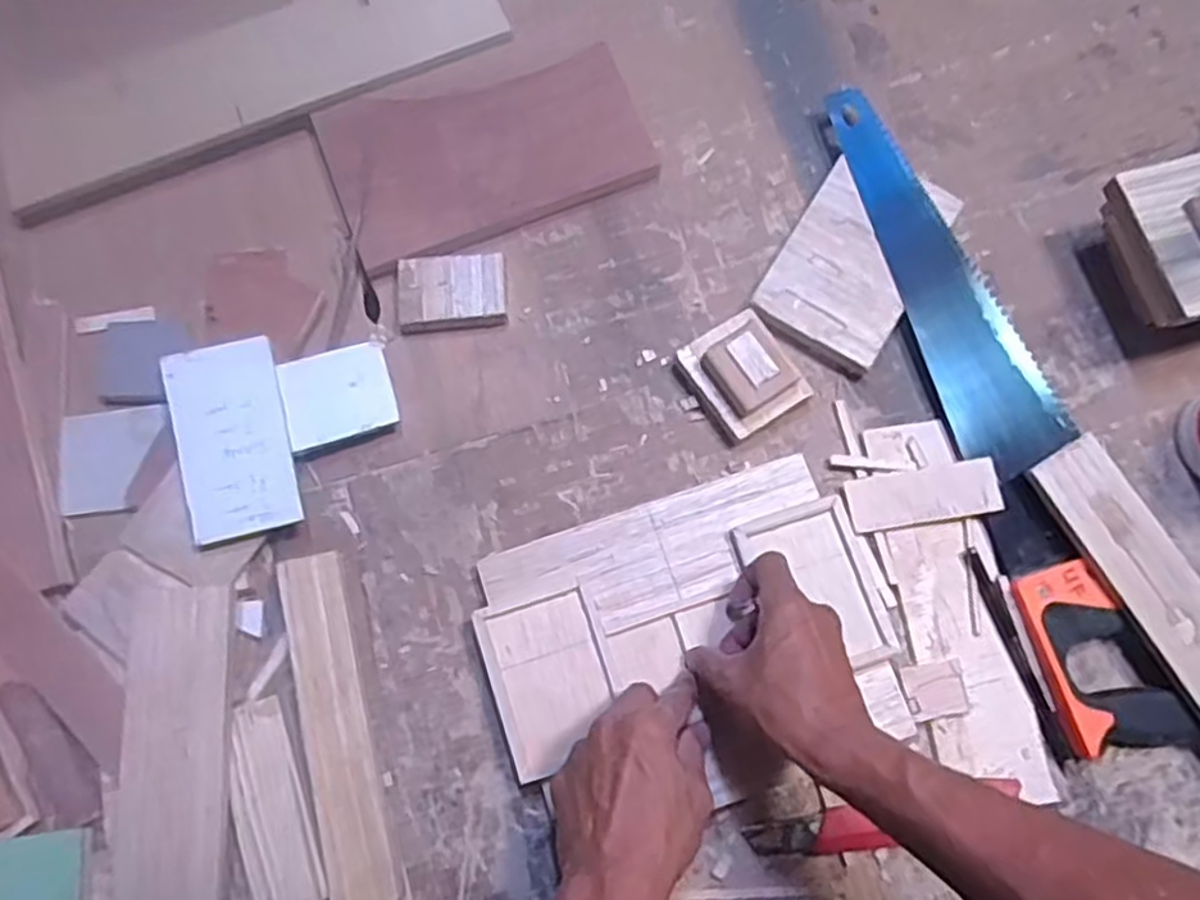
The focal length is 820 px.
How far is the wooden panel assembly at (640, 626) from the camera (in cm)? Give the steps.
Opposite edges: (496, 710), (877, 583)
True size ≈ 27.1 cm
Size in the image = √((877 - 496)² + (710 - 583)²) = 402 px
Depth = focal length · true size / size in the image = 820 · 27.1 / 402 = 55.3 cm
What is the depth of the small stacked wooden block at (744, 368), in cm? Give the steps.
Opposite edges: (711, 329), (773, 422)
True size ≈ 8.1 cm
Size in the image = √((773 - 711)² + (422 - 329)²) = 112 px
Depth = focal length · true size / size in the image = 820 · 8.1 / 112 = 59.3 cm
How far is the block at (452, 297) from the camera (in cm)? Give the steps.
Opposite edges: (396, 292), (506, 292)
True size ≈ 8.4 cm
Size in the image = 506 - 396 = 110 px
Depth = focal length · true size / size in the image = 820 · 8.4 / 110 = 62.6 cm
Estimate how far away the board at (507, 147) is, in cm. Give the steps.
Opposite edges: (340, 197), (630, 98)
True size ≈ 23.9 cm
Size in the image = √((630 - 340)² + (197 - 98)²) = 306 px
Depth = focal length · true size / size in the image = 820 · 23.9 / 306 = 64.0 cm
